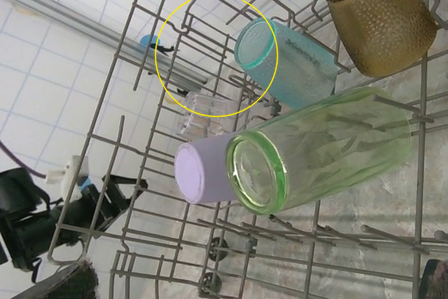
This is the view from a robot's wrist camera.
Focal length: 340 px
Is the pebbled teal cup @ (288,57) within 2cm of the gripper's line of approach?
No
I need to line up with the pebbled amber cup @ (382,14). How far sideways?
Right: 9.5cm
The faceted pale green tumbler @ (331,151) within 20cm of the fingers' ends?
Yes
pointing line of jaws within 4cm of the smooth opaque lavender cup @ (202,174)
No
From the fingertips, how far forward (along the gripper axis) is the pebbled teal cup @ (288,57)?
Approx. 26.8cm
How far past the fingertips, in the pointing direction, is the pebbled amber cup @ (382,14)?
Approx. 20.3cm
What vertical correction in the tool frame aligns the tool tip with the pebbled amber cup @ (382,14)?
Up: 5.9cm
